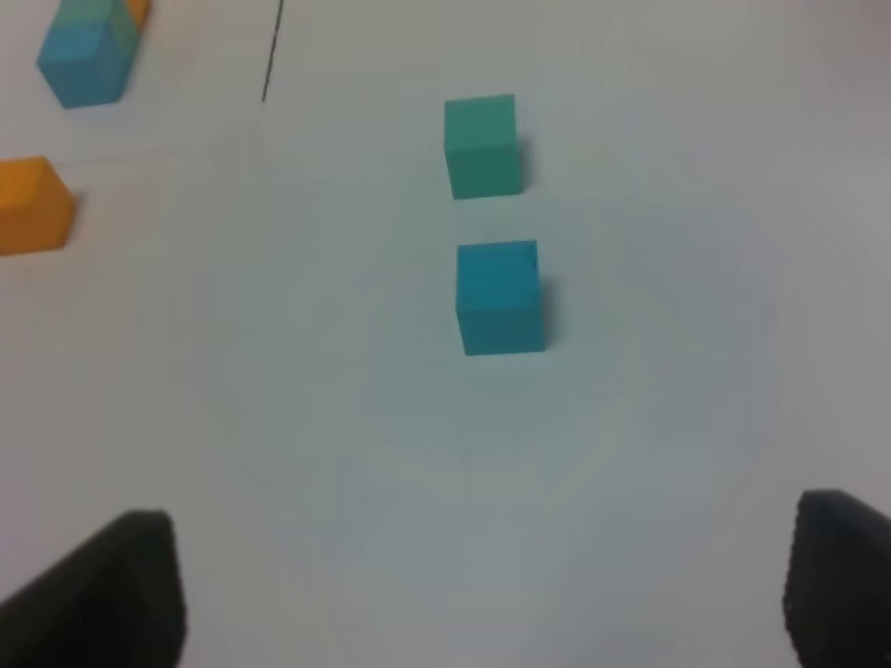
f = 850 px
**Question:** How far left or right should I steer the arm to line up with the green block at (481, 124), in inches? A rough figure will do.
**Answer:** Laterally, the green block at (481, 124) lies away from the gripper tips by 1 in to the right.

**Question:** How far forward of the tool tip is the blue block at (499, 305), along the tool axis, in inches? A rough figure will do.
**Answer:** The fingertips would come level with the blue block at (499, 305) after a forward move of 10 in.

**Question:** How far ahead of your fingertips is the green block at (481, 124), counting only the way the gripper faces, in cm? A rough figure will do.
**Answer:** In the pointing direction, the distance still to close between the jaws and the green block at (481, 124) is 35 cm.

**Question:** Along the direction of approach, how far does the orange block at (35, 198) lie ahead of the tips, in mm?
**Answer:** For the fingertips to be even with the orange block at (35, 198), the arm must advance 342 mm.

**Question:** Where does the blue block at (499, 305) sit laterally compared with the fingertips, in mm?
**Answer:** With respect to the gripper tips, the lateral displacement of the blue block at (499, 305) is 27 mm to the right.

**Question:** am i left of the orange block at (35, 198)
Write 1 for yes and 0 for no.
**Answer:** 0

